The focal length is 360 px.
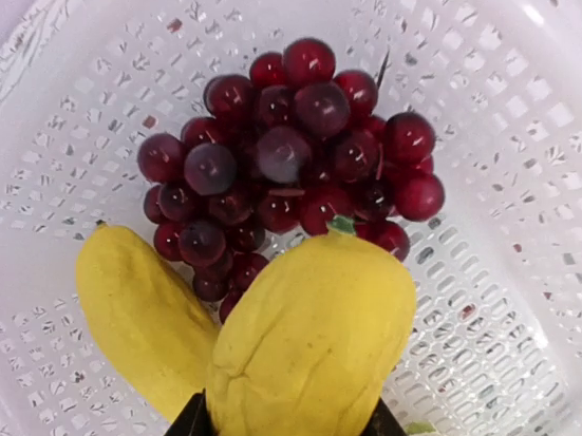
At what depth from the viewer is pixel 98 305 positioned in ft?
0.508

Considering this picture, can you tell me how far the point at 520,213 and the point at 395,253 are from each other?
8.4cm

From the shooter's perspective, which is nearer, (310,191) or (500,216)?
(310,191)

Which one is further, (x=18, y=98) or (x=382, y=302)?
(x=18, y=98)

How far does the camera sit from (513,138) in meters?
0.114

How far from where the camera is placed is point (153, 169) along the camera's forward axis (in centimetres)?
13.4

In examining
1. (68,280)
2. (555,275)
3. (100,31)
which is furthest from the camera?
(68,280)

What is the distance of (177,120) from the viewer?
0.187 m

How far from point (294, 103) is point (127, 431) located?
0.181 meters

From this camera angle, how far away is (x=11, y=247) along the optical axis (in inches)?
6.03

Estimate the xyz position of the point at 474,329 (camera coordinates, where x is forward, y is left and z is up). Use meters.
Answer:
(0.169, -0.098, -0.059)

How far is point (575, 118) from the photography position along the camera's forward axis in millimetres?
78

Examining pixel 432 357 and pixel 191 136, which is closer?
pixel 191 136

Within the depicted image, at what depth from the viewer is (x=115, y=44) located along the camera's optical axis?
0.126m

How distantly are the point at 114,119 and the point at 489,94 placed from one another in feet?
0.542

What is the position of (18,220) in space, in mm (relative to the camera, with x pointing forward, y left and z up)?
(155, 146, 0)

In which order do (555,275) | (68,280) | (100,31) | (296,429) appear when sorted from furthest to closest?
(68,280) → (555,275) → (100,31) → (296,429)

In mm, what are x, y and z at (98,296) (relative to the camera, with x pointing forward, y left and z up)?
(155, 93, -38)

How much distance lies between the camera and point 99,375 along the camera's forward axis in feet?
0.545

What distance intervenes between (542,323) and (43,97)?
0.271 metres

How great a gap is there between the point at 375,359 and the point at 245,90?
0.109 m

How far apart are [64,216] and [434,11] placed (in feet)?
0.679

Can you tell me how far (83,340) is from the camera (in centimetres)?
17.2
